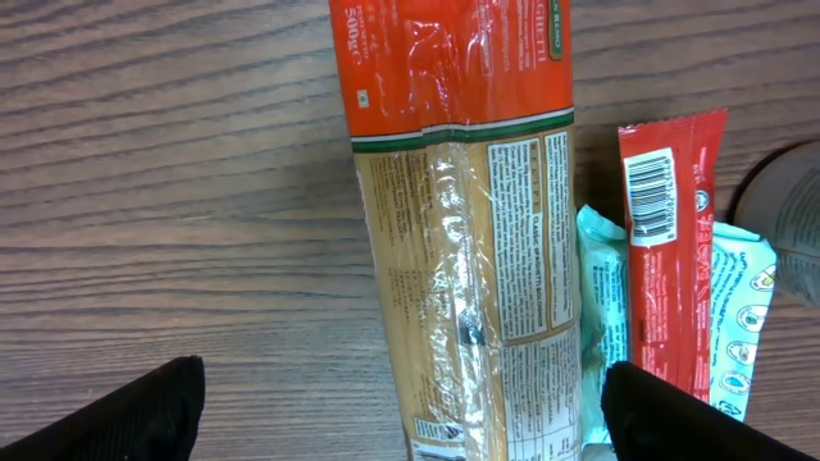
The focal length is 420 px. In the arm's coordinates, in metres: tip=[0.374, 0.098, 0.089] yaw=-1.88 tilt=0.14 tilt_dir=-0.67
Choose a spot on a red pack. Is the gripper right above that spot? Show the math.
Red pack: at (666, 268)
Spot straight below the gripper: (398, 271)
Error right in the picture ≈ 0.094 m
Error up in the picture ≈ 0.006 m
Picture right, in the arm's axes = (cos(yaw), sin(yaw)) = (cos(-1.88), sin(-1.88)) = (-0.304, -0.953)
Picture up, in the arm's axes = (-sin(yaw), cos(yaw)) = (0.953, -0.304)
Move = error right · picture right + error up · picture up = 0.094 · (-0.304, -0.953) + 0.006 · (0.953, -0.304) = (-0.023, -0.091) m
Target = tip + move = (0.374, 0.098) + (-0.023, -0.091) = (0.351, 0.007) m
Distance to move = √((-0.023)² + (-0.091)²) = 0.094 m
Lined up (within 0.02 m)? 0.094 ≥ 0.02, so no
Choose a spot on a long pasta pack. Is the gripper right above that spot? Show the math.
Long pasta pack: at (463, 192)
Spot straight below the gripper: (398, 271)
Error right in the picture ≈ 0.021 m
Error up in the picture ≈ 0.032 m
Picture right, in the arm's axes = (cos(yaw), sin(yaw)) = (cos(-1.88), sin(-1.88)) = (-0.304, -0.953)
Picture up, in the arm's axes = (-sin(yaw), cos(yaw)) = (0.953, -0.304)
Move = error right · picture right + error up · picture up = 0.021 · (-0.304, -0.953) + 0.032 · (0.953, -0.304) = (0.024, -0.030) m
Target = tip + move = (0.374, 0.098) + (0.024, -0.030) = (0.398, 0.068) m
Distance to move = √(0.024² + (-0.030)²) = 0.038 m
Lined up (within 0.02 m)? 0.038 ≥ 0.02, so no
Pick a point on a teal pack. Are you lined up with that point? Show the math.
Teal pack: at (736, 319)
Spot straight below the gripper: (398, 271)
Error right in the picture ≈ 0.136 m
Error up in the picture ≈ -0.023 m
Picture right, in the arm's axes = (cos(yaw), sin(yaw)) = (cos(-1.88), sin(-1.88)) = (-0.304, -0.953)
Picture up, in the arm's axes = (-sin(yaw), cos(yaw)) = (0.953, -0.304)
Move = error right · picture right + error up · picture up = 0.136 · (-0.304, -0.953) + (-0.023) · (0.953, -0.304) = (-0.063, -0.123) m
Target = tip + move = (0.374, 0.098) + (-0.063, -0.123) = (0.311, -0.025) m
Distance to move = √((-0.063)² + (-0.123)²) = 0.138 m
Lined up (within 0.02 m)? 0.138 ≥ 0.02, so no
